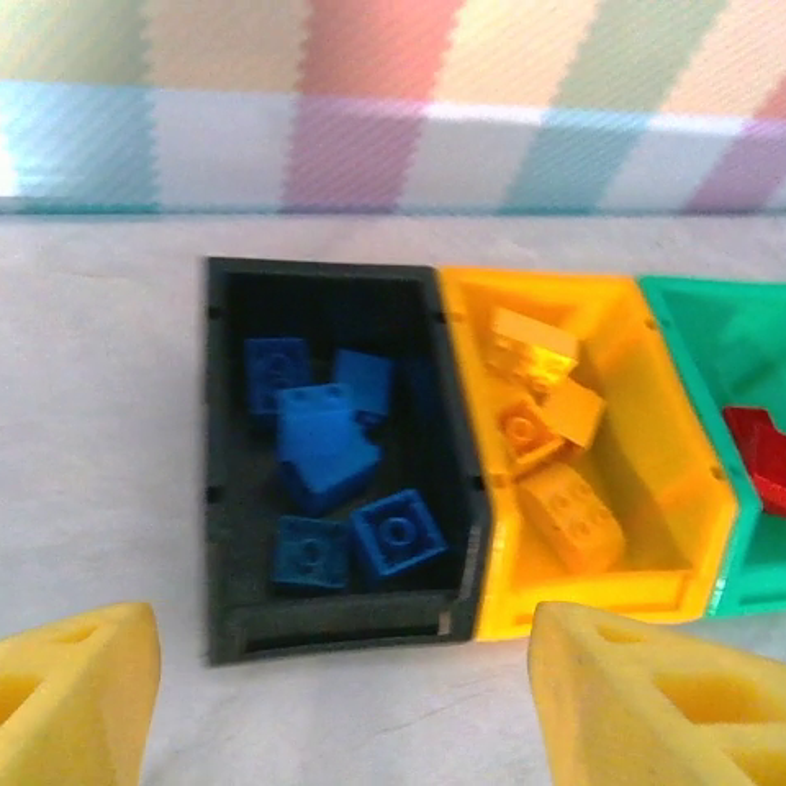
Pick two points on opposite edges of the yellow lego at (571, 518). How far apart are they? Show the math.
Actual span ≈ 3.6 cm
Edge pixels: (546, 539), (597, 498)
Span in the image = √((597 - 546)² + (539 - 498)²) = 65 px
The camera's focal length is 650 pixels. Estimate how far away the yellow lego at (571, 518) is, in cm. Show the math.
Distance = focal length · actual span / span in the image = 650 · 3.6 / 65 = 36.0 cm
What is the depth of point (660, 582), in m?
0.306
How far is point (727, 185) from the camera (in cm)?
54.2
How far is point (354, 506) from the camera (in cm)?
33.7
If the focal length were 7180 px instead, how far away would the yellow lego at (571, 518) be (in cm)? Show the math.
Distance = focal length · actual span / span in the image = 7180 · 3.6 / 65 = 397.7 cm
